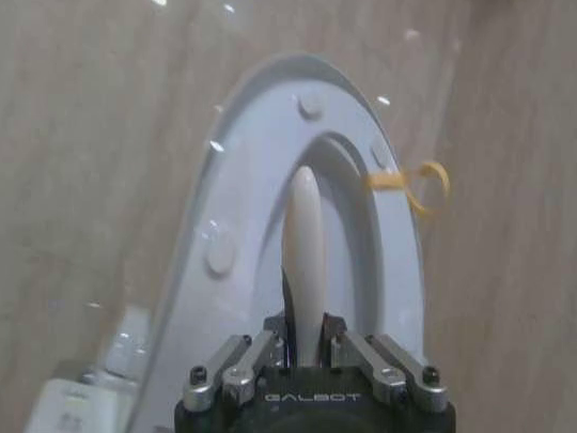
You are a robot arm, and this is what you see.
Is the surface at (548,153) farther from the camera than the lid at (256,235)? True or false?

True.

